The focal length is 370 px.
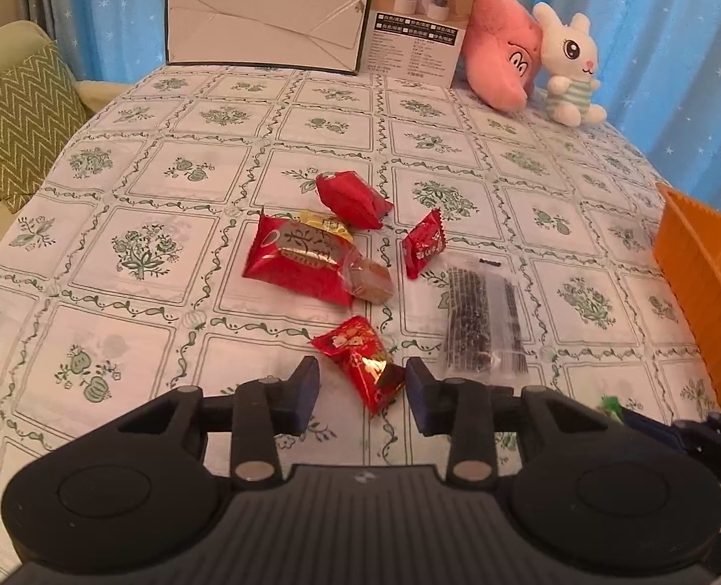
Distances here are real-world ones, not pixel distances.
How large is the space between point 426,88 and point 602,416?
480 millimetres

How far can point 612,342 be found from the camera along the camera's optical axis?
21.6 cm

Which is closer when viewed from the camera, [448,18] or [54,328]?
[54,328]

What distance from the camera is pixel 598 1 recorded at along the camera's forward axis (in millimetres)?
432

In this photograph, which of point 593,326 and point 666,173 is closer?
point 593,326

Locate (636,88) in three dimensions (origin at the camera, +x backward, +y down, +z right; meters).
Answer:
(-0.575, -0.456, 0.630)

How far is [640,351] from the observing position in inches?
8.44

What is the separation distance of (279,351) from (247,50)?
1.382 ft

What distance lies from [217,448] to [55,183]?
10.36 inches

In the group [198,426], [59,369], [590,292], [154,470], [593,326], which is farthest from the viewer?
[590,292]

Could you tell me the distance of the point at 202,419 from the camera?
0.087 m

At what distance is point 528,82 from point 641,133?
1.554 ft

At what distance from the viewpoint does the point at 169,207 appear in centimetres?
23.1

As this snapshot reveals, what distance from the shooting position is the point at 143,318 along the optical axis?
17.7cm

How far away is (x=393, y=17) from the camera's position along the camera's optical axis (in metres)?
0.387

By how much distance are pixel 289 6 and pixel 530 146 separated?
1.125 feet

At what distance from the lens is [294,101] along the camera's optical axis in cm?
35.0

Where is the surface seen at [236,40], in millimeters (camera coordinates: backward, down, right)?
(-384, -327, -164)

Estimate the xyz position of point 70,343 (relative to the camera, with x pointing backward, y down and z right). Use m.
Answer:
(-0.157, 0.030, -0.158)

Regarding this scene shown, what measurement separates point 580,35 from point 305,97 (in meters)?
0.416

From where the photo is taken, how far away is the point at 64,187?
8.85 inches

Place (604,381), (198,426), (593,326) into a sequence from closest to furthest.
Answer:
(198,426)
(604,381)
(593,326)

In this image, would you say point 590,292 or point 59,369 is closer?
point 59,369
